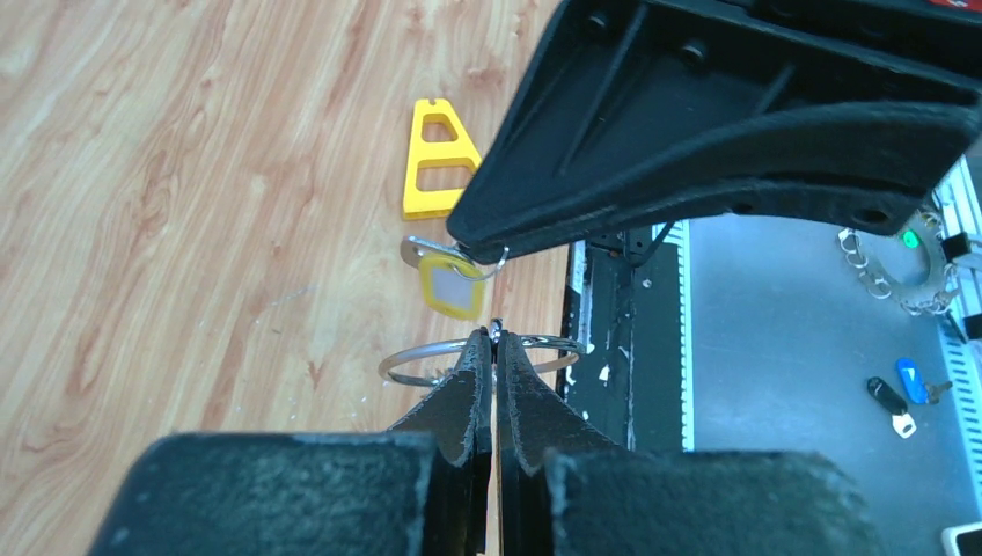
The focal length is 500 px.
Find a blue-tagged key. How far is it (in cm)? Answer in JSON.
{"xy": [908, 371], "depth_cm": 55.0}
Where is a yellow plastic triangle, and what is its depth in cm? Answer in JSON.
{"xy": [448, 153], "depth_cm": 49.0}
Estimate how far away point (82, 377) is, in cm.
36.0
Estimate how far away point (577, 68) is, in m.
0.144
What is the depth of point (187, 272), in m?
0.402
